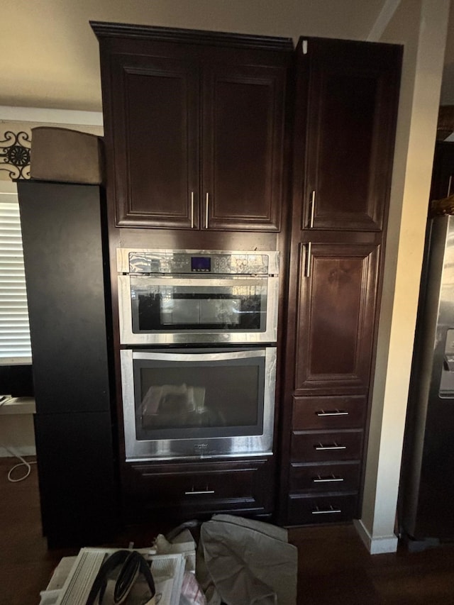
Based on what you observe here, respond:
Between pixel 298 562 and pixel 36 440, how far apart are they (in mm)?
1415

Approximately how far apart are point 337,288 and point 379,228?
1.14 ft

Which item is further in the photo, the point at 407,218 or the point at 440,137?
the point at 440,137

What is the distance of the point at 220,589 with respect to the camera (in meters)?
1.39

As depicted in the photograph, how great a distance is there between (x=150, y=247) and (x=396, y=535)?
1951mm

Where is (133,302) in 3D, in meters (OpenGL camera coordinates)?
(-0.45, 0.00, -1.53)

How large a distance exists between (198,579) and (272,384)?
94 cm

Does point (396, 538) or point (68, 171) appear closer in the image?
point (68, 171)

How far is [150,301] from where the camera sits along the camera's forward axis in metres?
1.54

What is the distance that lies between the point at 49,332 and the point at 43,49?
1396mm

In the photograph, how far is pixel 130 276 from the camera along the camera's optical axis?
151cm

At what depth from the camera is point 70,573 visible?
3.88 feet

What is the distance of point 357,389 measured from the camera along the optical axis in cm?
166

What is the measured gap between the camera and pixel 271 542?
1.63 meters

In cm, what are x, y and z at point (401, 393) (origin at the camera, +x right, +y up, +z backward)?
(84, -44, -154)

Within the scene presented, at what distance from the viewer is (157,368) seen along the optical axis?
159 centimetres

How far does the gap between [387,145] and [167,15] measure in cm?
115

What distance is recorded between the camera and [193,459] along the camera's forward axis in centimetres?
167

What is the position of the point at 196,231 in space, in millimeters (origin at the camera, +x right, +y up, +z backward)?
(-144, 340, -1524)

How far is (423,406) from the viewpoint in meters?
1.53

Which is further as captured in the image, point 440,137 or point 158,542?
point 440,137
